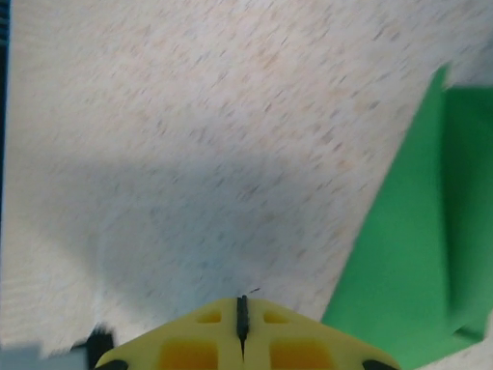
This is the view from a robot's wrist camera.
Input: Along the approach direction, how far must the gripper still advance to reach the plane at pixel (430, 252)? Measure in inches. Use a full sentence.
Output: Projected onto the approach axis, the distance from the fingertips to the plane at pixel (430, 252) comes to 2.2 inches.
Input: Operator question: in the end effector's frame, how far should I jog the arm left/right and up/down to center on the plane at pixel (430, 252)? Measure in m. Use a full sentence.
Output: The in-plane displacement from the gripper axis to the plane at pixel (430, 252) amounts to 0.077 metres to the right and 0.023 metres down.
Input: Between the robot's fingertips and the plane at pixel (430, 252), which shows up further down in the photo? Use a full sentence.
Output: In the photo, the robot's fingertips appear further down.
